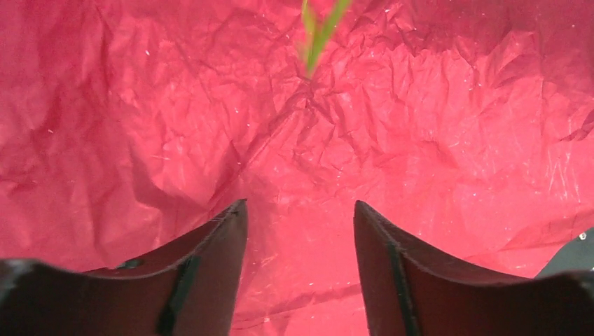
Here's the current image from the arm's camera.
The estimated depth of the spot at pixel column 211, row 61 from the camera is 21.4cm.
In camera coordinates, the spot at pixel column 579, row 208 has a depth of 26.3cm.
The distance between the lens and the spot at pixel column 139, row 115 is 20.3cm.
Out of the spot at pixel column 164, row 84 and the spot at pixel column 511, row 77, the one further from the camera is the spot at pixel column 511, row 77.
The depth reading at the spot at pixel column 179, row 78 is 20.9cm.
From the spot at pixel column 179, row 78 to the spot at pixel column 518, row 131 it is 28.7cm.
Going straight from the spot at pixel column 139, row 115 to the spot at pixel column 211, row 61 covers 6.2cm.
